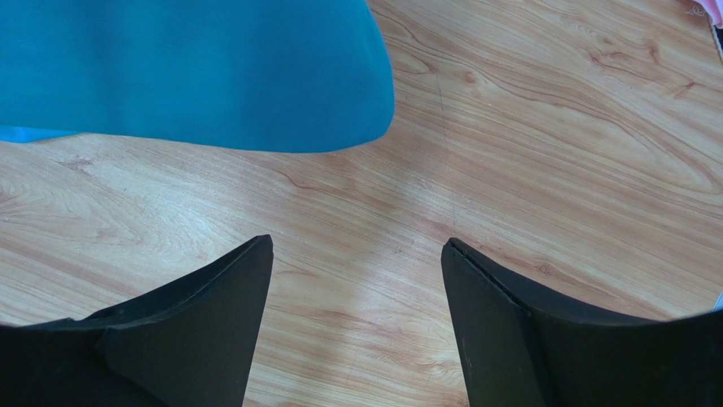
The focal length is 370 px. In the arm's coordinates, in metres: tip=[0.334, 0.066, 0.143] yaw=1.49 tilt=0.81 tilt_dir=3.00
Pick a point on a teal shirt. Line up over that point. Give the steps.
Teal shirt: pixel (195, 76)
Where the gripper would land: (347, 212)
Error right in the picture ~ -0.107 m
Error up in the picture ~ 0.100 m
Picture right, in the arm's axes = (cos(yaw), sin(yaw)) = (cos(1.49), sin(1.49)) = (0.081, 0.997)
Picture up, in the arm's axes = (-sin(yaw), cos(yaw)) = (-0.997, 0.081)
Move = error right * picture right + error up * picture up = -0.107 * (0.081, 0.997) + 0.100 * (-0.997, 0.081) = (-0.108, -0.099) m
Target = tip + move = (0.334, 0.066) + (-0.108, -0.099) = (0.226, -0.033) m
Length of the move = sqrt((-0.108)**2 + (-0.099)**2) = 0.147 m
Lined up to begin with (within 0.02 m)? 0.147 >= 0.02, so no
